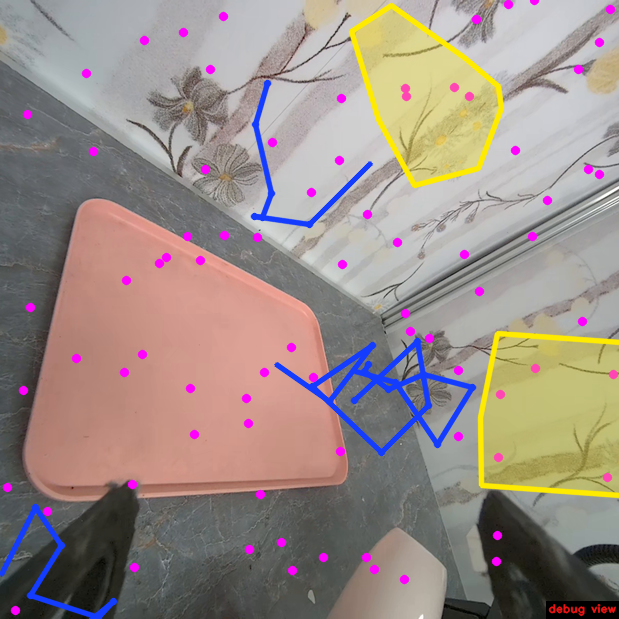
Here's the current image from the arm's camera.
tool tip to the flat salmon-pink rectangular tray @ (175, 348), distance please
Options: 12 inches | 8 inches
12 inches
